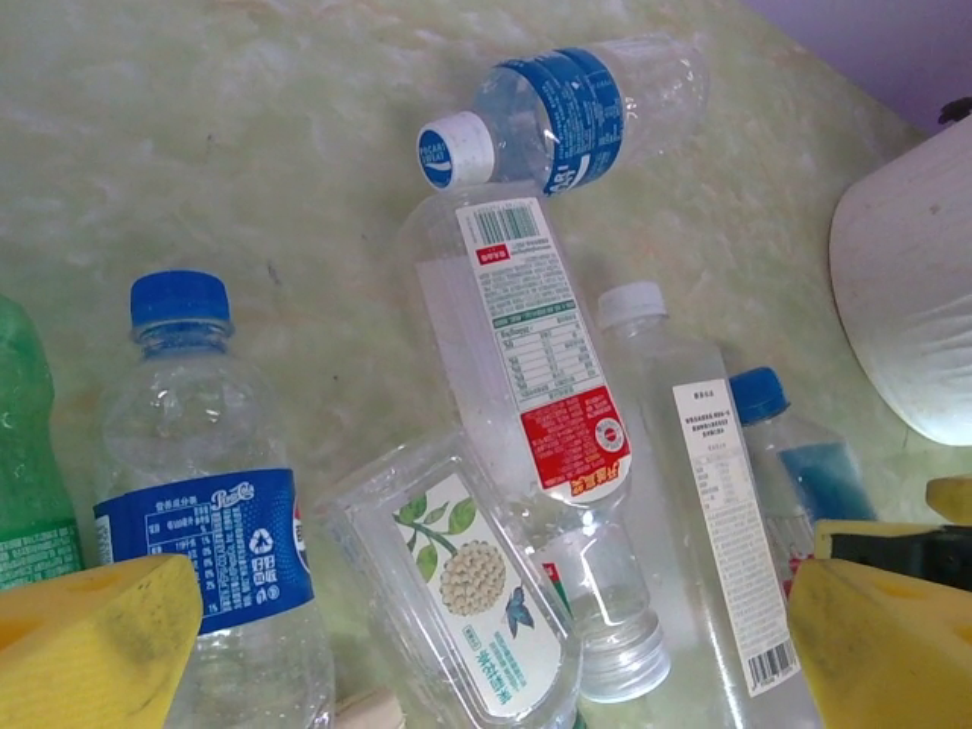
Q1. If a cloth is pulled across the picture starting from the left edge, which gets covered first: the blue-capped bottle at (198, 479) or the blue-labelled bottle at (805, 467)?
[1] the blue-capped bottle
[2] the blue-labelled bottle
A1. [1]

Q2. Sliding the green bottle at (38, 527) straight sideways out of the frame, which way is the longer trip, right or left?
[1] right
[2] left
A2. [1]

Q3. In this frame rotated by 180 degrees, is the blue-labelled bottle at (805, 467) to the left or right of the green bottle at (38, 527)?
[1] left
[2] right
A3. [1]

Q4. Suppose a leash fixed at the camera lets a toy go as far as the green bottle at (38, 527) at most. Could the toy get to the red-and-white label at (565, 403)?
[1] yes
[2] no
A4. [2]

Q5. Choose true or false: the blue-capped bottle at (198, 479) is to the right of the red-and-white label at (565, 403).
[1] true
[2] false
A5. [2]

